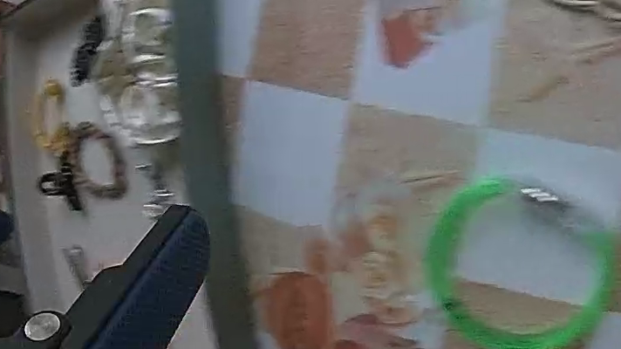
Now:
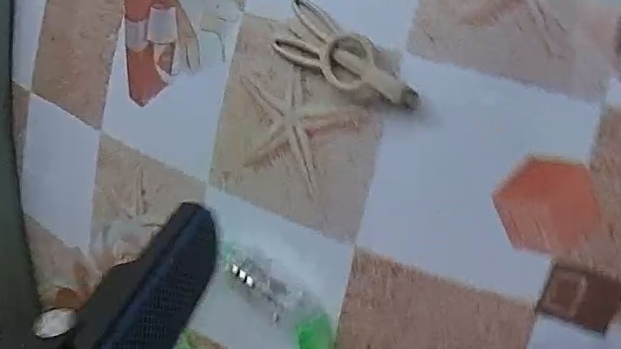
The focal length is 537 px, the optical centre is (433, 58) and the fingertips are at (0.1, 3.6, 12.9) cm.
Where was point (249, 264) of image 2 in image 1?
[540, 187]
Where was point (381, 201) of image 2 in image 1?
out of view
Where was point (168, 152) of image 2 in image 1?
[434, 106]
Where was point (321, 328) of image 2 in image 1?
[606, 236]
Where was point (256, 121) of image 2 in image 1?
[531, 62]
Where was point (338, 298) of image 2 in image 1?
[619, 205]
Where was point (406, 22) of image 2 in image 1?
out of view
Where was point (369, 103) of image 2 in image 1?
out of view
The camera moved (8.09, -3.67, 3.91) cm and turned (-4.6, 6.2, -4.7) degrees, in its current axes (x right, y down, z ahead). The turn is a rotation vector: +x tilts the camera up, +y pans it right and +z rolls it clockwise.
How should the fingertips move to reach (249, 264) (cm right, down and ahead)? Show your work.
Same point in image 1: (540, 187)
Lens distortion: too large to triangulate
Estimated depth ≈ 18.1 cm
Right of the camera ≈ -6.8 cm
Down from the camera ≈ 7.7 cm
Offset = (right, down, depth) - fingertips = (-6.8, 7.7, 18.1) - (0.1, 3.6, 12.9) = (-6.9, 4.1, 5.2) cm
Between the fingers? no
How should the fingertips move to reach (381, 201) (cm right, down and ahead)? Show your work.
Same point in image 1: out of view, so can't triangulate
Estimated depth ≈ 17.1 cm
Right of the camera ≈ -1.7 cm
Down from the camera ≈ 4.7 cm
Offset = (right, down, depth) - fingertips = (-1.7, 4.7, 17.1) - (0.1, 3.6, 12.9) = (-1.8, 1.1, 4.2) cm
Between the fingers? no
